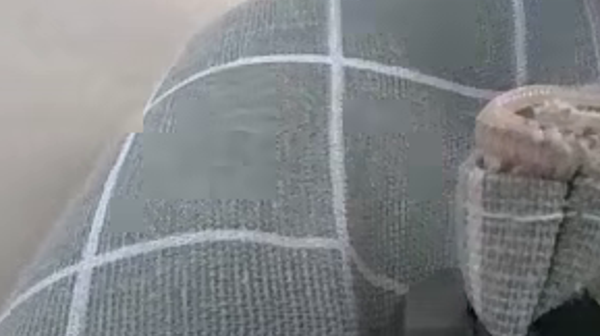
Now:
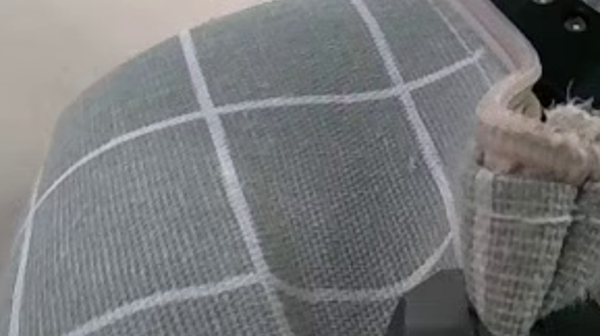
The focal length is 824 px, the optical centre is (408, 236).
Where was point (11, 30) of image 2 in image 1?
out of view
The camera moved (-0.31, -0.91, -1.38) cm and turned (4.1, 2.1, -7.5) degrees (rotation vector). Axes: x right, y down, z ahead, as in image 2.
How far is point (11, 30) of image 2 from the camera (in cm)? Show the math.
Same point in image 1: out of view, so can't triangulate
Depth ≈ 25.6 cm
